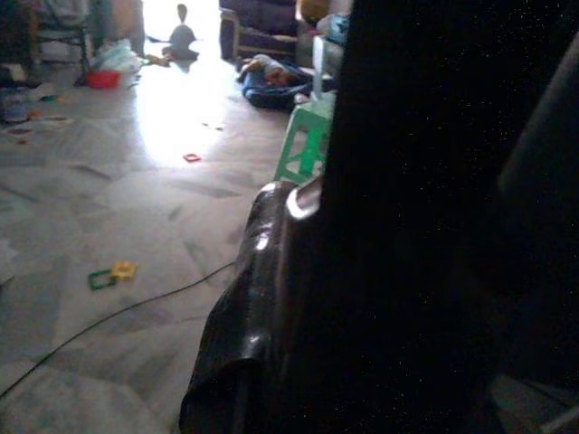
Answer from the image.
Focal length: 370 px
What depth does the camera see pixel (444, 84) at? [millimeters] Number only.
52

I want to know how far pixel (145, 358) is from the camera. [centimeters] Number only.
96.2

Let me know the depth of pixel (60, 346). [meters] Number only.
0.949

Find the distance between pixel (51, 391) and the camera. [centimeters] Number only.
86.6

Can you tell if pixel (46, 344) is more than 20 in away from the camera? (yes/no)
yes

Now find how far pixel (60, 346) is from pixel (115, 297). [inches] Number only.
7.7

